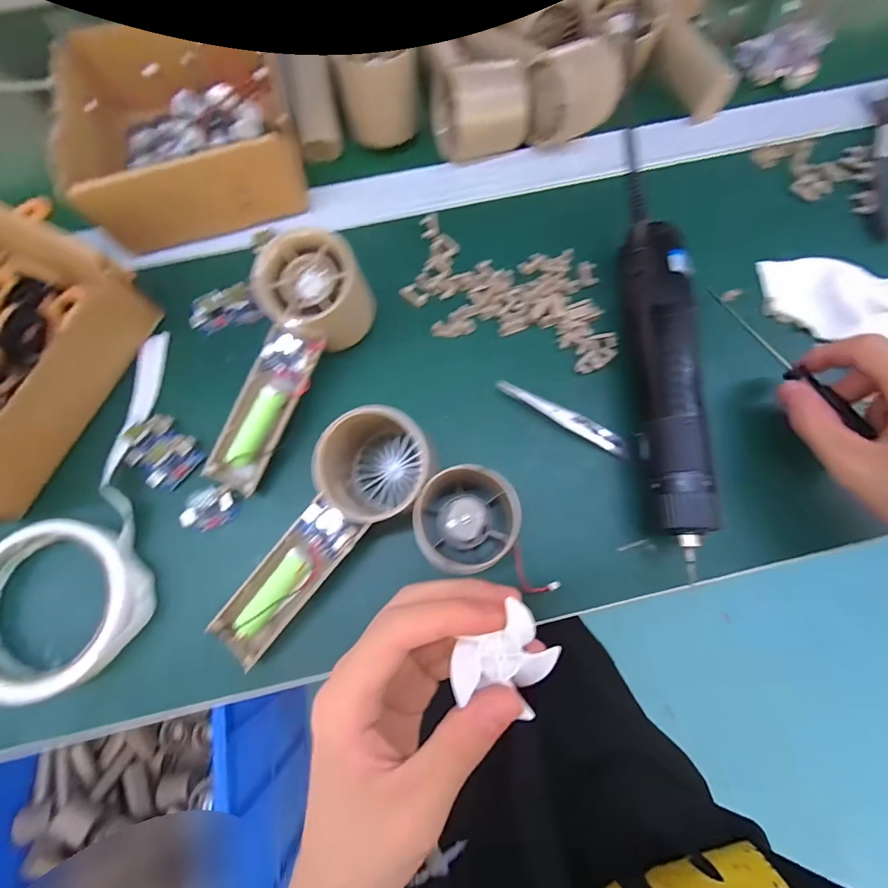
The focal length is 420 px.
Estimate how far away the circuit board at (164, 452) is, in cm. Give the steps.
Edge pixels: (133, 426), (186, 480)
Real size across the line of sight ≈ 4.8 cm
Apparent size = √((186 − 133)² + (480 − 426)²) = 76 px
Depth = focal length × real size ÷ apparent size = 420 × 4.8 ÷ 76 = 26.5 cm
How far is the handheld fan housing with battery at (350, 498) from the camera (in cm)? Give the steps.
Edge pixels: (412, 419), (206, 630)
Real size across the line of sight ≈ 17.0 cm
Apparent size = √((412 − 206)² + (630 − 419)²) = 295 px
Depth = focal length × real size ÷ apparent size = 420 × 17.0 ÷ 295 = 24.2 cm
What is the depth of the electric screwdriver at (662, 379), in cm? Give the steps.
Edge pixels: (648, 220), (689, 578)
Real size across the line of sight ≈ 22.4 cm
Apparent size = √((689 − 648)² + (578 − 220)²) = 360 px
Depth = focal length × real size ÷ apparent size = 420 × 22.4 ÷ 360 = 26.1 cm
